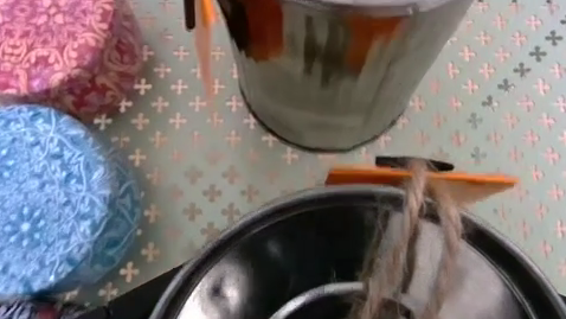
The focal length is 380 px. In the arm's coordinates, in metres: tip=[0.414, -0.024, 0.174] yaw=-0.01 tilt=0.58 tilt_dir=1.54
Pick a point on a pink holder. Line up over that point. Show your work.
Pink holder: pixel (42, 46)
Spot straight below the gripper: (334, 276)
Offset right in the picture: about -0.097 m
Offset up in the picture: about 0.077 m
Picture right, in the arm's axes = (cos(yaw), sin(yaw)) = (cos(-0.01), sin(-0.01)) = (1.000, -0.010)
Picture up, in the arm's axes = (-sin(yaw), cos(yaw)) = (0.010, 1.000)
Move = offset right * picture right + offset up * picture up = -0.097 * (1.000, -0.010) + 0.077 * (0.010, 1.000) = (-0.096, 0.078) m
Target = tip + move = (0.414, -0.024) + (-0.096, 0.078) = (0.318, 0.054) m
Length of the move = sqrt((-0.096)^2 + 0.078^2) = 0.124 m
Lined up to begin with (within 0.02 m)? 0.124 >= 0.02, so no
